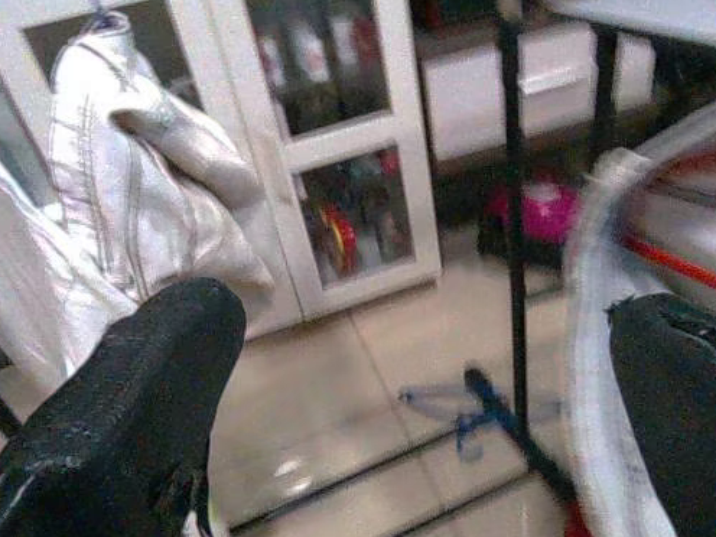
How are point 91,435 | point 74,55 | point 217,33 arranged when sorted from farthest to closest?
point 217,33 > point 74,55 > point 91,435

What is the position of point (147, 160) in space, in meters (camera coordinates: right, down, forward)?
(-0.147, -0.075, 0.414)

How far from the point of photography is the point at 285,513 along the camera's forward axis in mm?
994

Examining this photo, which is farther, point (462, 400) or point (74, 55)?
point (462, 400)

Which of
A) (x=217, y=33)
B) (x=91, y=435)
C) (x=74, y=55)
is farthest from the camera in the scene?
(x=217, y=33)

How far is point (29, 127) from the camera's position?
97.8 centimetres

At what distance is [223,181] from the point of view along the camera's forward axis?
556mm

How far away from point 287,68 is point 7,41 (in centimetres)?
45.9

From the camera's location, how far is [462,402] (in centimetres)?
111.1

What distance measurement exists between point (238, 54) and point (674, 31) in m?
0.688

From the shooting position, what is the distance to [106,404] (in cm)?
6.5

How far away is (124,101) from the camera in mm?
397

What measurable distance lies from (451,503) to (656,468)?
3.097ft

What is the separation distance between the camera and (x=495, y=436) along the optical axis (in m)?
1.037

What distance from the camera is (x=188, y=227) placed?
445mm

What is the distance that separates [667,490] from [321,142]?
1.103 metres

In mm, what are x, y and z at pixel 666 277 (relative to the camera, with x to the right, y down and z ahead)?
(169, 5, 315)

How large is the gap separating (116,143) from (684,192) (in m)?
0.346

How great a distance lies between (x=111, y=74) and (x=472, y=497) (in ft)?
2.709

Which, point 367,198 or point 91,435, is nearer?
point 91,435

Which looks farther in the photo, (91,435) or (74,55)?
(74,55)

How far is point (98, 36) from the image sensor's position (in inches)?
16.10

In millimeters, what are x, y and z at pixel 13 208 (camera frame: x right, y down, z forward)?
(-258, -45, 444)
